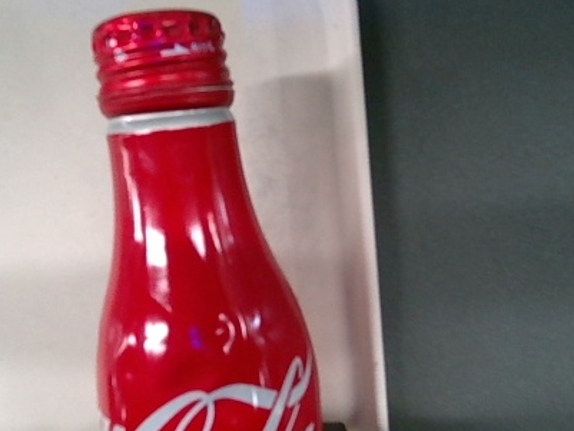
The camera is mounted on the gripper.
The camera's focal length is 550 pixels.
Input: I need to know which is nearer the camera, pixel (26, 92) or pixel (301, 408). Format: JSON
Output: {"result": "pixel (301, 408)"}
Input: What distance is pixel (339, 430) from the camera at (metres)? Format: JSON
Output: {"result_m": 0.138}
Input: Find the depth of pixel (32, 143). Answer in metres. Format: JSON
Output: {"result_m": 0.181}
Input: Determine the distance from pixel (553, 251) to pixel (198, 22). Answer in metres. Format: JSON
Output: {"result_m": 0.121}
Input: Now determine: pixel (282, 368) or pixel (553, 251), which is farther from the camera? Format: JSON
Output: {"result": "pixel (553, 251)"}
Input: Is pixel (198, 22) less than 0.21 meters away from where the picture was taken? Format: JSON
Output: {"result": true}
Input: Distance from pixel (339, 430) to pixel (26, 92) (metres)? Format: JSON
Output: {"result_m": 0.145}
